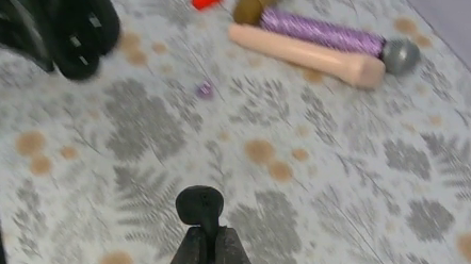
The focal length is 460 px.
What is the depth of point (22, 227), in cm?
54.9
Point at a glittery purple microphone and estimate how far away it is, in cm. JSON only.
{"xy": [344, 38], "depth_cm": 67.1}
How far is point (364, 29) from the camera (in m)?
0.740
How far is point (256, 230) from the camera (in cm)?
55.7
